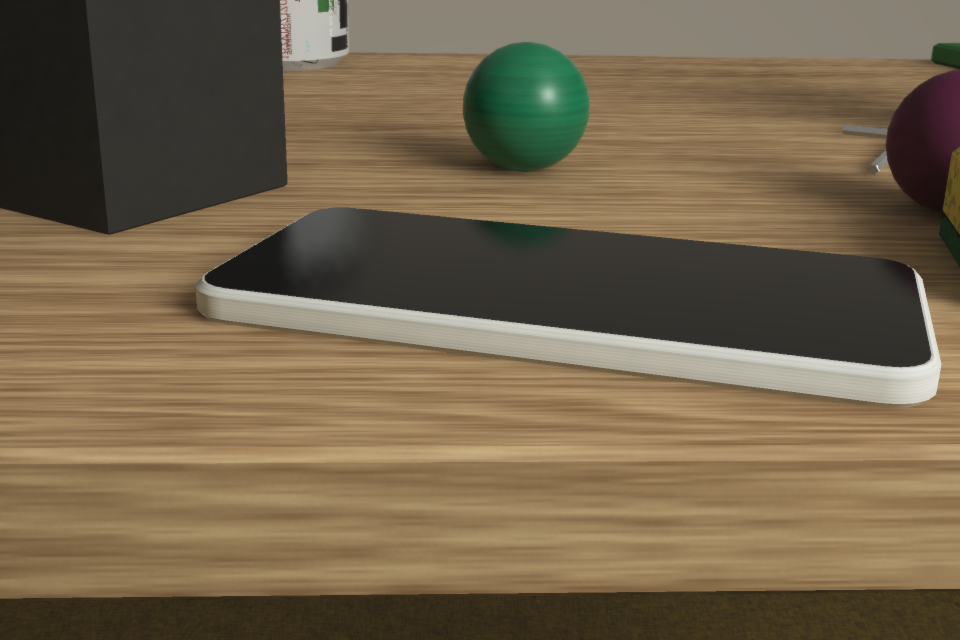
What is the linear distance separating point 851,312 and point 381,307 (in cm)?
9.7

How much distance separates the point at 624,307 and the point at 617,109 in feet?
0.947

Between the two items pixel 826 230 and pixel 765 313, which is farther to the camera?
pixel 826 230

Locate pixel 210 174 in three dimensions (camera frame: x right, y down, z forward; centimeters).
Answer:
(-7.9, -4.3, 33.5)

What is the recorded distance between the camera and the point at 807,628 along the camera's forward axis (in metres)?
1.579

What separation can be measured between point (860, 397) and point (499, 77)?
191 millimetres

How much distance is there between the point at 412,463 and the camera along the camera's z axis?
0.631 feet

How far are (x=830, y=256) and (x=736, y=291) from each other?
39 mm

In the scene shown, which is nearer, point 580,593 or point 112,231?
point 580,593

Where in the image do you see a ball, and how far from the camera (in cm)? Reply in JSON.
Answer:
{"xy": [526, 106], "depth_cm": 36.3}

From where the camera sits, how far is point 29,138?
315 millimetres

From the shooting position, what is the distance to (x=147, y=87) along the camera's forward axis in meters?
0.309

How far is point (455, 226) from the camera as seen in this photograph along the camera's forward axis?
0.293m

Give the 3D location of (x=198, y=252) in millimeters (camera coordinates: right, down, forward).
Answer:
(-73, -17, 296)

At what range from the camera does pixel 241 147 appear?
343 mm

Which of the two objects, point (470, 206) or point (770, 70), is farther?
point (770, 70)

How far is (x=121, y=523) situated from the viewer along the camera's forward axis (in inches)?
7.64

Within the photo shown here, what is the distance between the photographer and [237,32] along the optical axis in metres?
0.332
